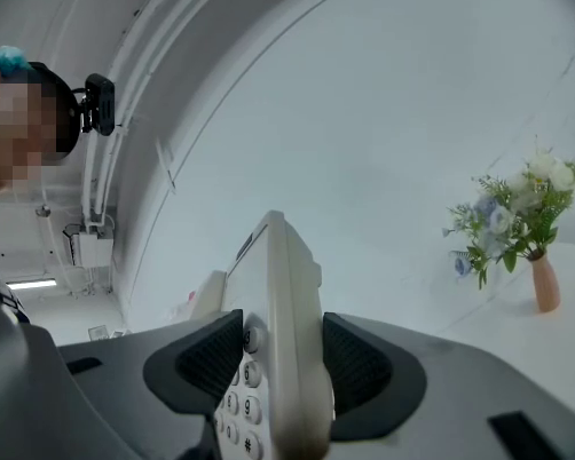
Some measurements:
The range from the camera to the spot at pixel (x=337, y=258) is twenty-one inches.
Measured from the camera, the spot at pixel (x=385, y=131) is eighteen inches away.
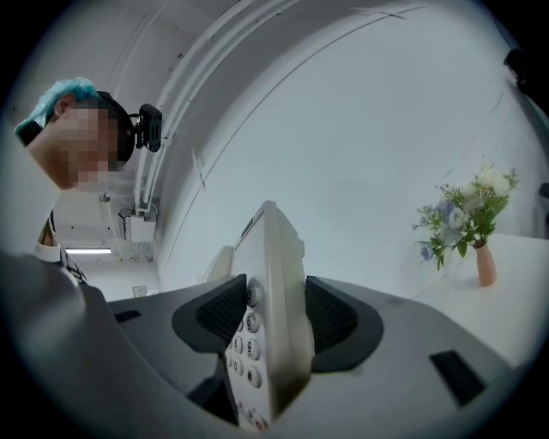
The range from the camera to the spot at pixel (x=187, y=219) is fifty-four inches.
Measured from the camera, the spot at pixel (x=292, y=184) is twenty-four inches away.
